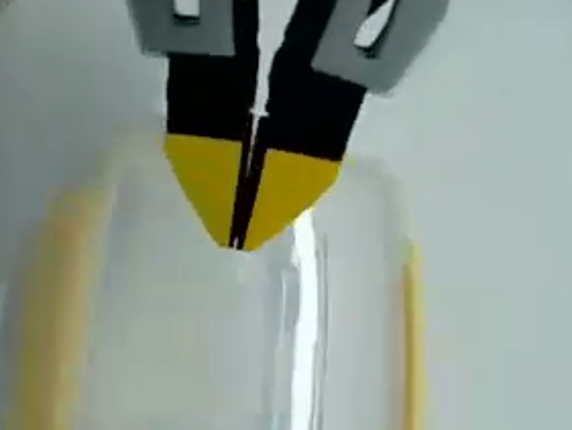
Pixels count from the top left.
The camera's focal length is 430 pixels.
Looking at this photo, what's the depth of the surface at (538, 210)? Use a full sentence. Seen from the camera, the surface at (538, 210) lies at a depth of 35.4 cm.
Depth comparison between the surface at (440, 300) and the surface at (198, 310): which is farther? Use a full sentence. Between the surface at (440, 300) and the surface at (198, 310), the greater distance from the camera belongs to the surface at (440, 300).
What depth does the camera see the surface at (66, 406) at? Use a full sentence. The distance from the camera to the surface at (66, 406) is 17.3 cm.
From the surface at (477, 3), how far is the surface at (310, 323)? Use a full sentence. Measured point to point, the surface at (477, 3) and the surface at (310, 323) are 50.6 cm apart.
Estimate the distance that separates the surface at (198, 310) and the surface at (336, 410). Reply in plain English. Straight-line distance, the surface at (198, 310) to the surface at (336, 410): 9.6 cm.
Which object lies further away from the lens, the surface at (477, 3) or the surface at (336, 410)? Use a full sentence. Of the surface at (477, 3) and the surface at (336, 410), the one with the larger depth is the surface at (477, 3).
